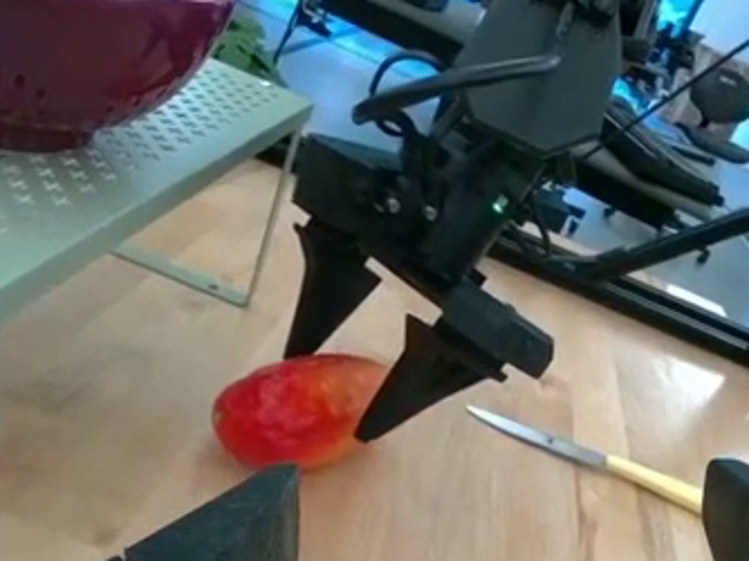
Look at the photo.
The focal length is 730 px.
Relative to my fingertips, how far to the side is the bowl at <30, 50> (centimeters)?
Left by 13.1 centimeters.
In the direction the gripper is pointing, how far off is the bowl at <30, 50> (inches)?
5.4 inches.
